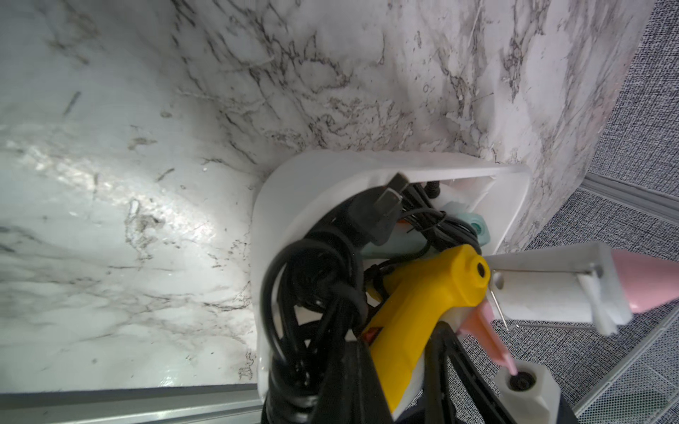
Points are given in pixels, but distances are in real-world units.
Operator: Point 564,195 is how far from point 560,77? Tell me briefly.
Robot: Just about 44 centimeters.
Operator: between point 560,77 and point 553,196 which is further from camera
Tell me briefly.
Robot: I'd go with point 553,196.
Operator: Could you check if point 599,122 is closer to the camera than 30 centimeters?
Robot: no
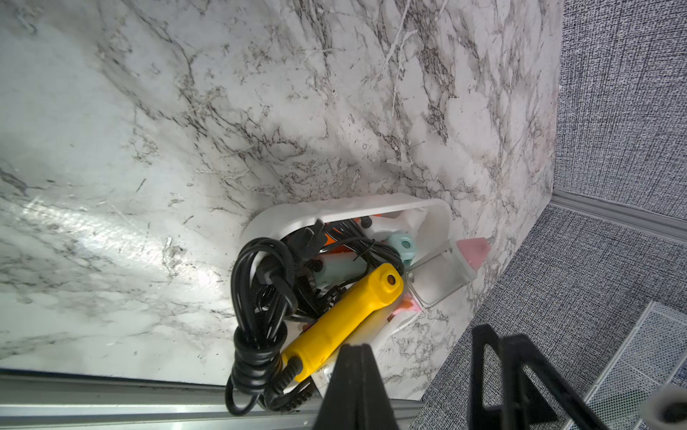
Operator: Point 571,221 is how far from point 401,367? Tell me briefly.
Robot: Just about 63 centimeters.
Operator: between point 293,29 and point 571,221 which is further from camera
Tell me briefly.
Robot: I'd go with point 571,221.
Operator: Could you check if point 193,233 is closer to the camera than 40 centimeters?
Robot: yes
